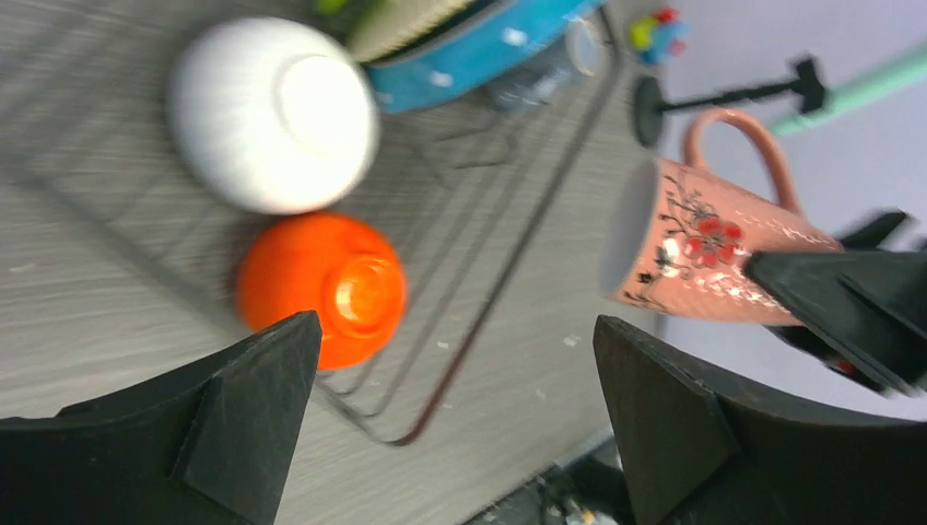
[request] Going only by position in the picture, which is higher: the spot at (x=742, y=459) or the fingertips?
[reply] The fingertips.
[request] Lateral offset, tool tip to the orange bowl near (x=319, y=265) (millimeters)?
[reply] Left by 81 millimeters.
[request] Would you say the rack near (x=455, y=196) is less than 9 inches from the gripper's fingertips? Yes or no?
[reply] No.
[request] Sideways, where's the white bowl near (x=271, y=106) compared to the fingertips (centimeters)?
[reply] Left by 9.5 centimeters.
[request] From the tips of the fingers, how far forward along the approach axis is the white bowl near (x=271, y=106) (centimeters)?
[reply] 13.6 centimeters.
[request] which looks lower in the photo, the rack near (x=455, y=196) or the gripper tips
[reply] The gripper tips.
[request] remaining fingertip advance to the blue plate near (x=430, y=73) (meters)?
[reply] 0.171 meters.
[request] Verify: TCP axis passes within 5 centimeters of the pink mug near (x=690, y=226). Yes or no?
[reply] No.
